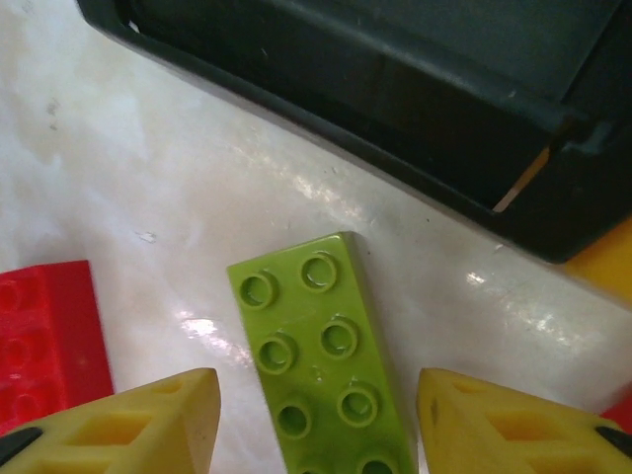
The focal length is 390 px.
<question>To touch the lime green lego at pixel (316, 355) and then the red lego at pixel (44, 336), should the gripper travel to the left or right?</question>
<answer>left</answer>
<question>With the camera held level facing north, which way from centre lies the red lego at pixel (44, 336), east or west?</question>
<answer>west</answer>
